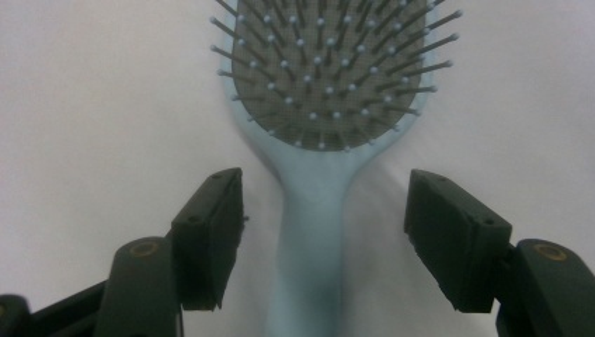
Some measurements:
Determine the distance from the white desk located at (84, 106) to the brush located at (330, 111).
10.6 cm
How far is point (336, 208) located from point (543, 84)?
9.7 cm
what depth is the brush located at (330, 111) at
8.7 cm
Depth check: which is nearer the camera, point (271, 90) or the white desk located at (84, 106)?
Point (271, 90)
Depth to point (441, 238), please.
7.8 cm
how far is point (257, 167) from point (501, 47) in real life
10.5 cm
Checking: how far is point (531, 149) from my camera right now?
11.6 cm
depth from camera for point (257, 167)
12.2 cm
